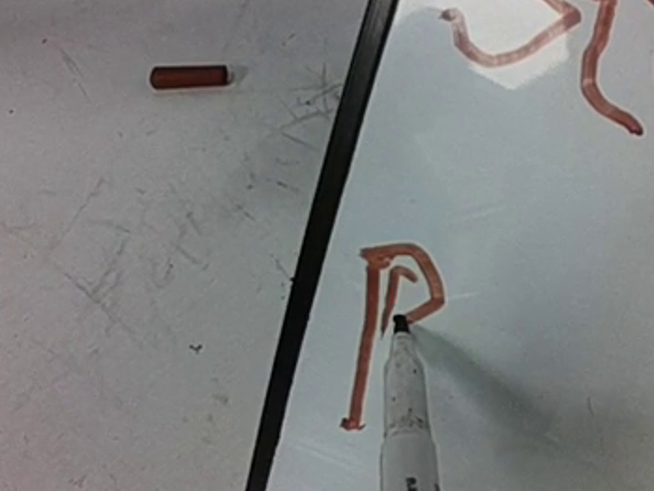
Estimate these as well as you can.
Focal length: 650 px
Input: Compute the depth of the white marker pen at [405, 435] in camera coordinates.
Output: 0.107 metres.
Input: Can you tell if the spot at [17, 268] is more than 0.2 metres away from the camera? Reply YES or NO.
Output: YES.
Input: Quick one: the spot at [512, 210] or the spot at [118, 255], which is farther out from the camera?
Output: The spot at [118, 255].
Input: Along the viewing direction, how far away is the spot at [47, 291]?
Output: 0.269 metres.
